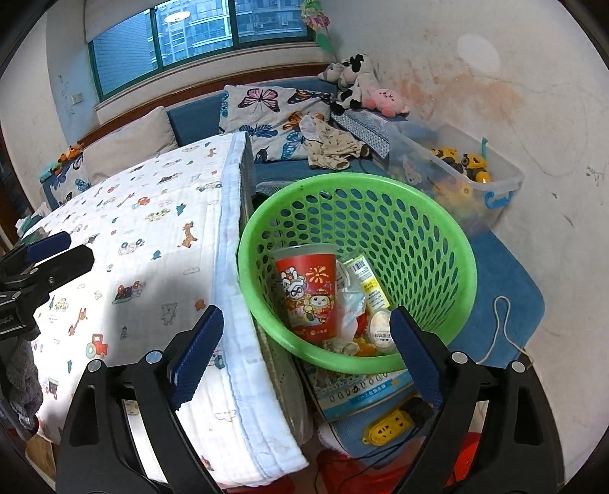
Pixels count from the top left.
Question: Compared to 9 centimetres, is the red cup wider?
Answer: no

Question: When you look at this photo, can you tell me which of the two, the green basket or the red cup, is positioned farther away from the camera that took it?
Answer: Of the pair the green basket and the red cup, the one farther out is the green basket.

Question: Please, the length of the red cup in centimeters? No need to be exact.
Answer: The longest visible dimension of the red cup is 12 centimetres.

